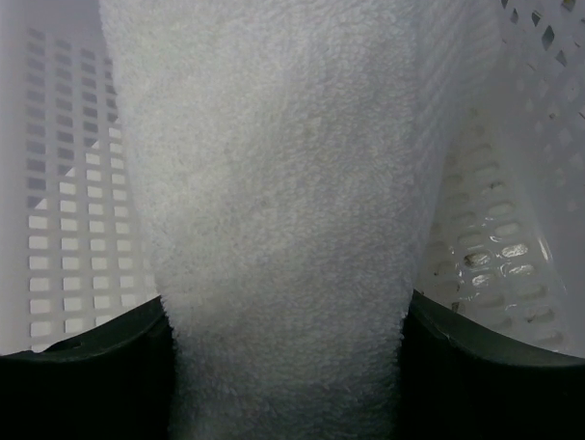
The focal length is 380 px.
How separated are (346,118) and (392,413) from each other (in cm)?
7.2

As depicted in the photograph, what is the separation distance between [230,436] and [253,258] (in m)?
0.043

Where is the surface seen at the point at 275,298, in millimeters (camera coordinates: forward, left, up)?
(79, 4, -16)

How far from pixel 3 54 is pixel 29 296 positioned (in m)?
0.128

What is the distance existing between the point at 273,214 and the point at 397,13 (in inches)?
1.80

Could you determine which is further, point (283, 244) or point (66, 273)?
point (66, 273)

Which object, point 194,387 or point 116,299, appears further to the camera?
point 116,299

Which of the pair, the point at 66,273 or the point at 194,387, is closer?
the point at 194,387

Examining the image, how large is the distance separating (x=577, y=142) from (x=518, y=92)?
0.127 ft

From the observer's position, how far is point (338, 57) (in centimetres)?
7.2

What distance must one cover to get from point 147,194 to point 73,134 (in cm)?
16.3

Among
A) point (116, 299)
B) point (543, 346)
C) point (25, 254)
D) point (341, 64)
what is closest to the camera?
point (341, 64)

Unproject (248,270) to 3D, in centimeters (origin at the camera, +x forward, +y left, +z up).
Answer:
(7.9, 0.9, -1.0)

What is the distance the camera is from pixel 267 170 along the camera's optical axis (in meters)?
0.076

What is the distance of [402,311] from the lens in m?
0.088

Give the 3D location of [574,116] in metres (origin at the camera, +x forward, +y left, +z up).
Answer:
(0.148, -0.112, 0.041)

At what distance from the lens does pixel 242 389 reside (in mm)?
84

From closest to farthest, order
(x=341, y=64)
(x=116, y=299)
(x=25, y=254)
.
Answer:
(x=341, y=64) → (x=25, y=254) → (x=116, y=299)

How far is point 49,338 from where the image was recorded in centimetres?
17.1

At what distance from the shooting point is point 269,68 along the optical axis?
7.3 centimetres

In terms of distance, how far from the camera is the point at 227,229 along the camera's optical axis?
78 mm

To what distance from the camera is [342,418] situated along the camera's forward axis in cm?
8.7

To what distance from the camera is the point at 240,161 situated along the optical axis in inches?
3.00
